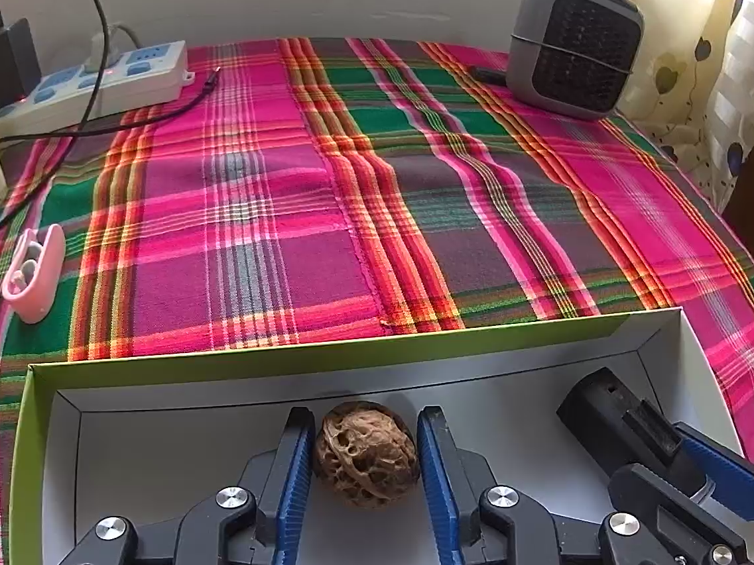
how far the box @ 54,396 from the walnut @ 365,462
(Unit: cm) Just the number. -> 10.0
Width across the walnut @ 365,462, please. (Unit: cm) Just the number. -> 3.1
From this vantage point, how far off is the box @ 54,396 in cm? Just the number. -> 10.0
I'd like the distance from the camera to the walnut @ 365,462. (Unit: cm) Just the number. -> 10.2
